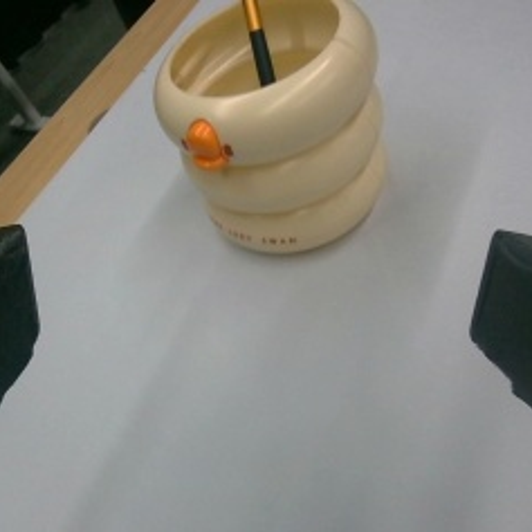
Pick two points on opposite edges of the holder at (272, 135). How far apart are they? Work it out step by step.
Actual span ≈ 9.8 cm
Opposite edges: (167, 133), (379, 119)
Span in pixels = √((379 - 167)² + (133 - 119)²) = 212 px
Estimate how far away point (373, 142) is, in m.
0.231
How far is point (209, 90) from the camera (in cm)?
26.8
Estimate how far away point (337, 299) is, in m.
0.242
